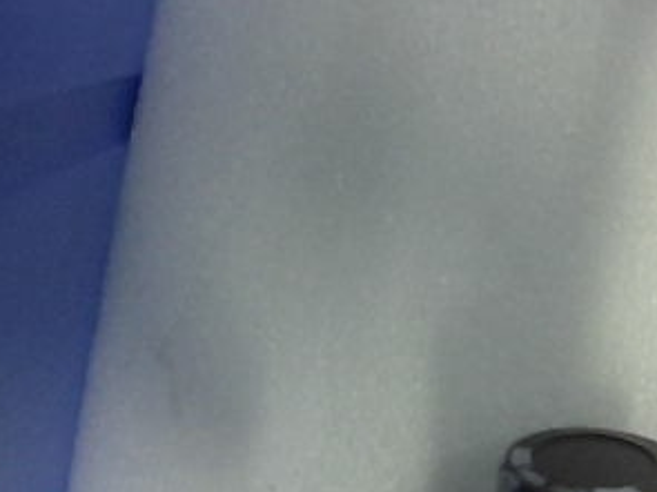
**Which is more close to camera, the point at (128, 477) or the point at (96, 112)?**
point at (96, 112)

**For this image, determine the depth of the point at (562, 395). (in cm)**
19.5

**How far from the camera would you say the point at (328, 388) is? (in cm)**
20.3

